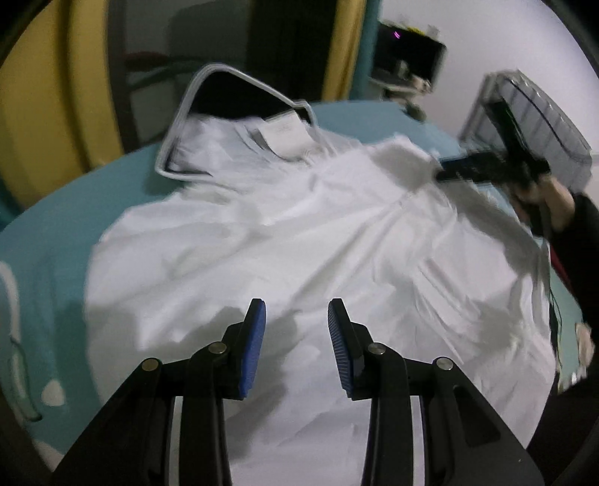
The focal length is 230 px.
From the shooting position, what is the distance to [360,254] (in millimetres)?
193

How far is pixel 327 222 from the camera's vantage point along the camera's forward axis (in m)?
0.211

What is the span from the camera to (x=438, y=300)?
17.2cm

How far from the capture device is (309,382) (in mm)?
128

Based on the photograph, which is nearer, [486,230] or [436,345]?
[436,345]

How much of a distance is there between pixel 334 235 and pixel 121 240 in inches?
7.69

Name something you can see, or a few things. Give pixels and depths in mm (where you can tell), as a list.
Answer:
- teal rug (56, 232)
- large white garment (300, 232): 201 mm

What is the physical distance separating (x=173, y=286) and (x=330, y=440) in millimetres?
151

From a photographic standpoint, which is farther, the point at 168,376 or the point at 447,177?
the point at 447,177

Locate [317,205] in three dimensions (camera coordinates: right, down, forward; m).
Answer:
(0.021, -0.039, 0.223)

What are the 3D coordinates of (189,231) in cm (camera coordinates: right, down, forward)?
(-9.0, -1.3, 18.4)

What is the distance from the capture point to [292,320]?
0.154 meters

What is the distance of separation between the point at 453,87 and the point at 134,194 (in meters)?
2.070

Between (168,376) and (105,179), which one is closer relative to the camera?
(168,376)

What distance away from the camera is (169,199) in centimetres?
19.8

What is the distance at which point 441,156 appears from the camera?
377mm

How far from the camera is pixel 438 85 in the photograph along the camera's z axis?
1203mm

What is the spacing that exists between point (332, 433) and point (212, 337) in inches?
3.93
